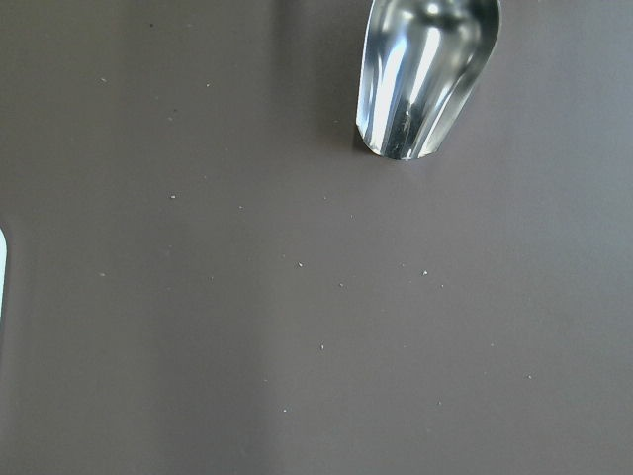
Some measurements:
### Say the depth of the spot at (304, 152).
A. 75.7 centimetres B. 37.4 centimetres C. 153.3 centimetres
B.

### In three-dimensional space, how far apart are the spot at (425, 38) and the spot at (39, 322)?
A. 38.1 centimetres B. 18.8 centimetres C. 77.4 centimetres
A.

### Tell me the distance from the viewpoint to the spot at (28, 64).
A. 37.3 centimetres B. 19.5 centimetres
A.

